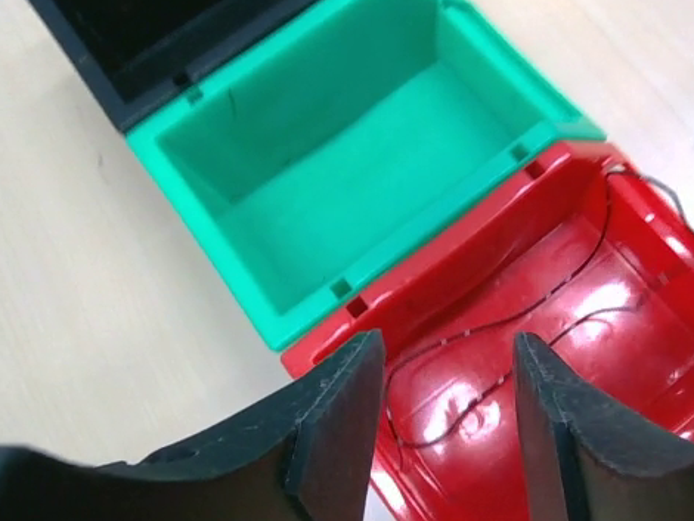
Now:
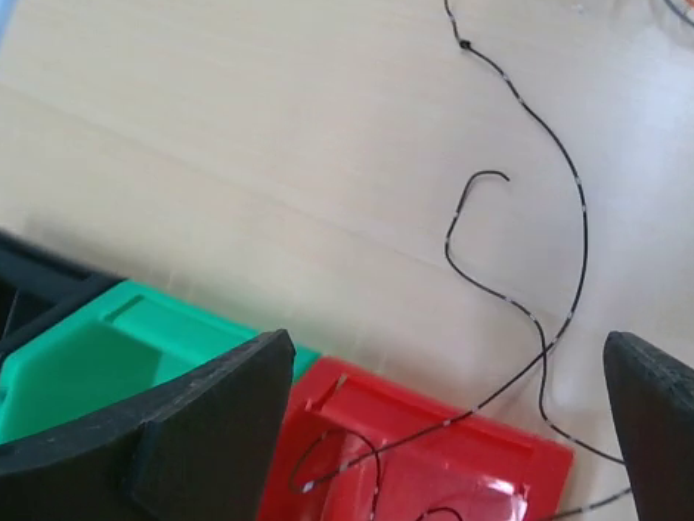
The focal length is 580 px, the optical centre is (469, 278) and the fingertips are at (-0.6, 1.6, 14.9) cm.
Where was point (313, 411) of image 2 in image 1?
[603, 168]
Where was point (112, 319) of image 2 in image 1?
[445, 6]
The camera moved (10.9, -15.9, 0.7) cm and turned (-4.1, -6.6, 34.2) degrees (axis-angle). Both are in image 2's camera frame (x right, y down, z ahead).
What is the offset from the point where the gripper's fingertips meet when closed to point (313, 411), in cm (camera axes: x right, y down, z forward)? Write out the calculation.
Match in image 1: (603, 168)
Lens distortion: small
Without the rotation = (603, 168) rotated by (4.1, 6.6, -34.2) degrees = (572, 44)
Parallax in y = 44 - 411 = -367 px
Pixels from centre = 44 - 278 = -234 px
Depth = (focal length * move down - pixels from centre * move ahead) / parallax = (580 * (-15.9) - (-234) * 0.7) / (-367) = (-9222 - (-163.8)) / (-367) = -9058.2 / (-367) = 24.7 cm
Right of the camera = (x - centre x) * depth / focal length = (313 - 469) * 24.7 / 580 = -6.6 cm
Down from the camera = (y - centre y) * depth / focal length = (411 - 278) * 24.7 / 580 = 5.7 cm
Offset = (right, down, depth) - fingertips = (-6.6, 5.7, 24.7) - (-0.6, 1.6, 14.9) = (-6.0, 4.1, 9.8) cm
Would the fingertips close on that exact spot? no
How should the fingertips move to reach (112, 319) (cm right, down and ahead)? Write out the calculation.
Match in image 1: (445, 6)
Lens distortion: small
Without the rotation = (445, 6) rotated by (4.1, 6.6, -34.2) degrees = (344, 3)
Parallax in y = 3 - 319 = -316 px
Pixels from centre = 3 - 278 = -275 px
Depth = (focal length * move down - pixels from centre * move ahead) / parallax = (580 * (-15.9) - (-275) * 0.7) / (-316) = (-9222 - (-192.5)) / (-316) = -9029.5 / (-316) = 28.6 cm
Right of the camera: about -17.8 cm
Down from the camera: about 2.1 cm
Offset = (right, down, depth) - fingertips = (-17.8, 2.1, 28.6) - (-0.6, 1.6, 14.9) = (-17.2, 0.5, 13.7) cm
Would the fingertips close on that exact spot? no
